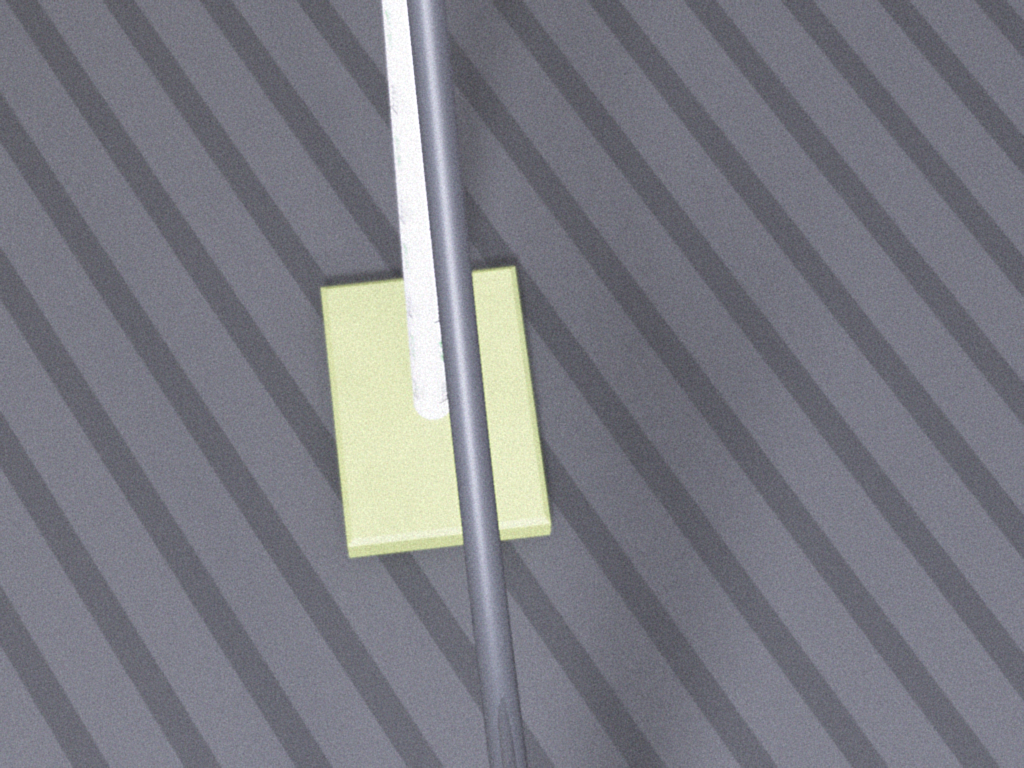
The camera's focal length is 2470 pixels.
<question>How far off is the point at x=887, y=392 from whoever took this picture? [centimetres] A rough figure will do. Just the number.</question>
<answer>91</answer>
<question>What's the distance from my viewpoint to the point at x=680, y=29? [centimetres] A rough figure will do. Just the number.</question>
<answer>97</answer>
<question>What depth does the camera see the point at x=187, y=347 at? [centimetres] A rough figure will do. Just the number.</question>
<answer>92</answer>
